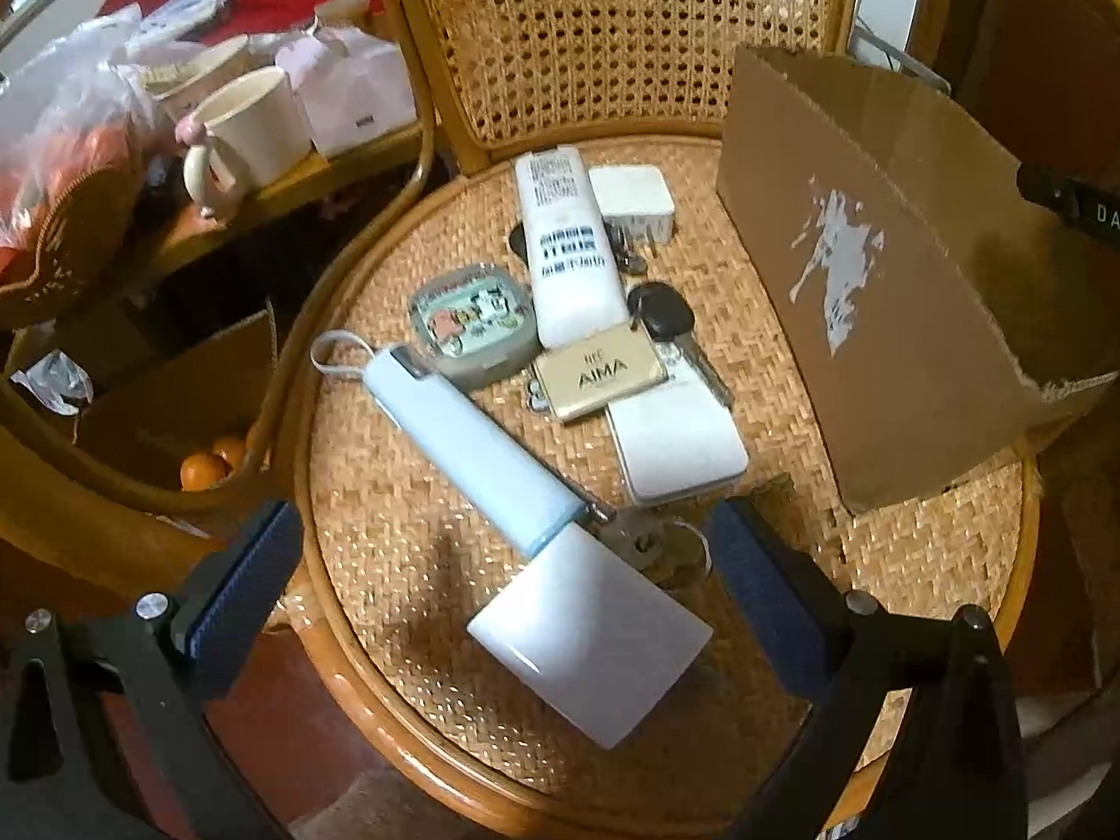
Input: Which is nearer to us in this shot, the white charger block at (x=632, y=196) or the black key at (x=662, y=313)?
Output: the black key
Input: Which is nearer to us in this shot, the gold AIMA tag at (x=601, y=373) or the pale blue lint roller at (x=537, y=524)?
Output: the pale blue lint roller
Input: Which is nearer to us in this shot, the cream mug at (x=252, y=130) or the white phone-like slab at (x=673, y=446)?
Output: the white phone-like slab
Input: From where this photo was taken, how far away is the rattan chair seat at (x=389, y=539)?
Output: 19.0cm
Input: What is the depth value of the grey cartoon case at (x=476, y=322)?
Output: 21.6cm
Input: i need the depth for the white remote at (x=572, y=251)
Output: 21.9cm
